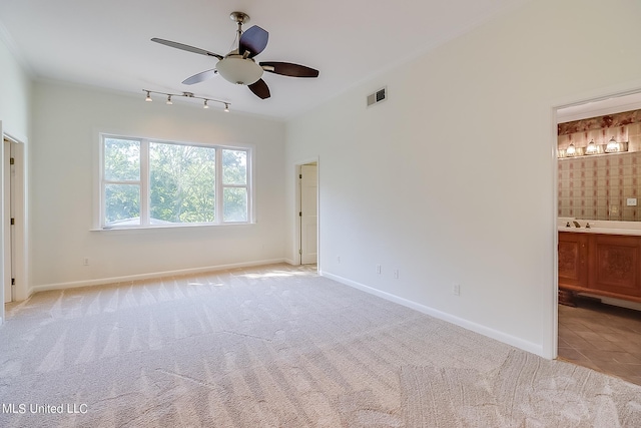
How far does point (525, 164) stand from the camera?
255 centimetres

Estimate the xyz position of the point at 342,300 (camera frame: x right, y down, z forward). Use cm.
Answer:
(28, 114, 391)

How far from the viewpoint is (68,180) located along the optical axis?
14.5 feet

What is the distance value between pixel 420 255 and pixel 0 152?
462cm

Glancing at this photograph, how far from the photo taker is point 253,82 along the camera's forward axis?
2965mm

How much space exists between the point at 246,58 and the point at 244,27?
0.57 meters

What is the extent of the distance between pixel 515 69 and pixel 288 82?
280cm

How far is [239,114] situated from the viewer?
5.80 m

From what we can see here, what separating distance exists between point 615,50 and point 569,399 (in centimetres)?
240

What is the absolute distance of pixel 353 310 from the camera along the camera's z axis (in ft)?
11.6

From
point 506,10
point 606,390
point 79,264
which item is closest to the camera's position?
point 606,390

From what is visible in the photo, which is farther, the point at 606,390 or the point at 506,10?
the point at 506,10

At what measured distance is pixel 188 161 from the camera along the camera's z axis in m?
5.43

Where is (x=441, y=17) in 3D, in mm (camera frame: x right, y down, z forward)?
(1135, -1846, 2783)

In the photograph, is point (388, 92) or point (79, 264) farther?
point (79, 264)

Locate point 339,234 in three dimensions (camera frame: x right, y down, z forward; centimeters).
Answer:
(30, 33, 483)

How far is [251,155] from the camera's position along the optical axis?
5.99 m

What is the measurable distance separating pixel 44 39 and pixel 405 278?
4.85m

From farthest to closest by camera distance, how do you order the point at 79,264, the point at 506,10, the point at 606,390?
the point at 79,264
the point at 506,10
the point at 606,390

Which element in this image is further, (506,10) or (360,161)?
(360,161)

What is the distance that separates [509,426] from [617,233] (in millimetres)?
3065

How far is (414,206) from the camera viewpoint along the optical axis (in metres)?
3.52

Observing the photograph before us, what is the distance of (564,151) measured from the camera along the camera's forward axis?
4.43 meters
